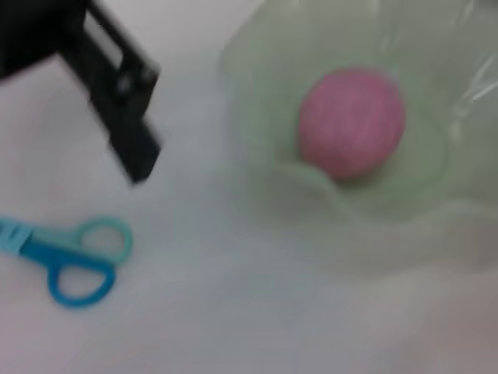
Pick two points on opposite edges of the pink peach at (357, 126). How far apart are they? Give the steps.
Real size ≈ 6.0 cm
Edge pixels: (307, 94), (393, 150)
Apparent size = √((393 - 307)² + (150 - 94)²) = 103 px
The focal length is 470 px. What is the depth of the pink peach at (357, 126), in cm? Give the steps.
Depth = focal length · real size / apparent size = 470 · 6.0 / 103 = 27.4 cm
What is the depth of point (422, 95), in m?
0.349
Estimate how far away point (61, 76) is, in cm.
35.2
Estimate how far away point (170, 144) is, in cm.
31.7
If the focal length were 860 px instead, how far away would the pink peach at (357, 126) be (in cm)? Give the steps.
Depth = focal length · real size / apparent size = 860 · 6.0 / 103 = 50.1 cm
